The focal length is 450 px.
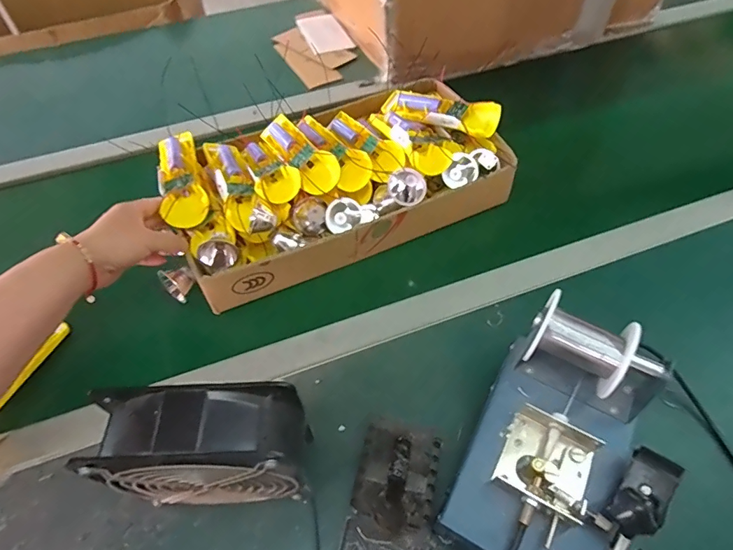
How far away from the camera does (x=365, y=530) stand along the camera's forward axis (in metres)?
0.380

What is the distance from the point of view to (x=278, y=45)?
83.5cm

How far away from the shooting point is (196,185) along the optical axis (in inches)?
19.47

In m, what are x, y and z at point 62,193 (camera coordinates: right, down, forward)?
(-0.439, -0.118, 0.656)

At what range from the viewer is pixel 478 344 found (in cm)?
49.2

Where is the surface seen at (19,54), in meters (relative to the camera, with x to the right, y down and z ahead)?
(-0.586, -0.372, 0.769)

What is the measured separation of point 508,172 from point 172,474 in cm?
46.6

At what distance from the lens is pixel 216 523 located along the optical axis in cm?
38.8

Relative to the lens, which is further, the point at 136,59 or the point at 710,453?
the point at 136,59

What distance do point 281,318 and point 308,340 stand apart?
0.107m

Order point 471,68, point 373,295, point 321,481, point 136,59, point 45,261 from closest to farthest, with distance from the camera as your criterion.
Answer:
point 45,261 < point 321,481 < point 373,295 < point 471,68 < point 136,59

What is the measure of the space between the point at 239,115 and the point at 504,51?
1.479 ft

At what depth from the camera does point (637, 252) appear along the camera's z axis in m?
0.547

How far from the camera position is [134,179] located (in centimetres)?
70.0

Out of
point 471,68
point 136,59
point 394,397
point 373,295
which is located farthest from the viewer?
point 136,59

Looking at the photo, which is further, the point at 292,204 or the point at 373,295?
the point at 373,295

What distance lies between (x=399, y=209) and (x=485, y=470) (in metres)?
0.283

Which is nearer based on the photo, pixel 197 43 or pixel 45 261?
pixel 45 261

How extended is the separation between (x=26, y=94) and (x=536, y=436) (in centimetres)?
97.6

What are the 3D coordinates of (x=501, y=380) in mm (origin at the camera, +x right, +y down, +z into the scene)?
(118, 91, 395)

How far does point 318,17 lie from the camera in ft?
2.808

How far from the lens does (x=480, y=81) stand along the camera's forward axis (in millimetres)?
792
